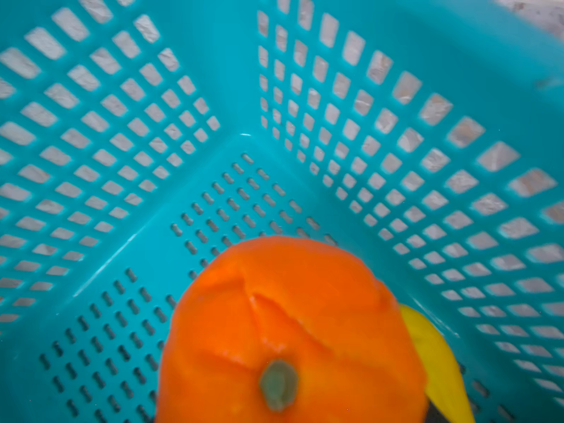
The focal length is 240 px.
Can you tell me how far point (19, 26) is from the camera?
8.1cm

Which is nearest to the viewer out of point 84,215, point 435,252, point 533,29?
point 533,29

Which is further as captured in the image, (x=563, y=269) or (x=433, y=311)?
(x=433, y=311)

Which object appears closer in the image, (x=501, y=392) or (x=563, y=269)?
(x=563, y=269)

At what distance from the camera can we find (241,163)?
16.2cm

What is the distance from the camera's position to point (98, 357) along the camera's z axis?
144mm

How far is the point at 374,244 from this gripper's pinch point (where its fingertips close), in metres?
0.075

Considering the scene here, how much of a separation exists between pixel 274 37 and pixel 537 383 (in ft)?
0.631

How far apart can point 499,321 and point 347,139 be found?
10.3 cm

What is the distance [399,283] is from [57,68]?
0.597 feet

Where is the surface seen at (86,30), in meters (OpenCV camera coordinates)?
(-0.072, -0.063, 0.091)

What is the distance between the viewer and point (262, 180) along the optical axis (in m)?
0.158

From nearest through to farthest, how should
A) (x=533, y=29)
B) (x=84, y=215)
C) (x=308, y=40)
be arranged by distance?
(x=533, y=29), (x=308, y=40), (x=84, y=215)

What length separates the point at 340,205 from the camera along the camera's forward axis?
14.3cm

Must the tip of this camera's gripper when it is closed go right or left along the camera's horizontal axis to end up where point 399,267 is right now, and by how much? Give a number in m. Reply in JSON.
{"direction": "right", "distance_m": 0.064}

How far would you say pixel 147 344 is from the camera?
14.3 centimetres

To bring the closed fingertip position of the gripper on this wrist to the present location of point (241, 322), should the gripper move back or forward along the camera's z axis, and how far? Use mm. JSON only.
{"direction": "back", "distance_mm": 42}

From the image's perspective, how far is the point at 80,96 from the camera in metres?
0.100

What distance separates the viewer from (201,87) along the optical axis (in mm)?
130

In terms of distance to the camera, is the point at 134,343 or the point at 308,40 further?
the point at 134,343

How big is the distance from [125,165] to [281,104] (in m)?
0.087

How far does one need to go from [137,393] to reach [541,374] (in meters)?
0.203

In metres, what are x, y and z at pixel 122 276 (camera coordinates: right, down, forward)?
(-0.098, 0.037, 0.153)

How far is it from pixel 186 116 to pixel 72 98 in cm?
4.8

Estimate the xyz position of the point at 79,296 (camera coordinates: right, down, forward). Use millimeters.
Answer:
(-123, 48, 153)

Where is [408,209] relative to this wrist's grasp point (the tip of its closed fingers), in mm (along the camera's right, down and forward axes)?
(52, -49, 8)

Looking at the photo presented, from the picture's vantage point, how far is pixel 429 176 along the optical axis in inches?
3.31
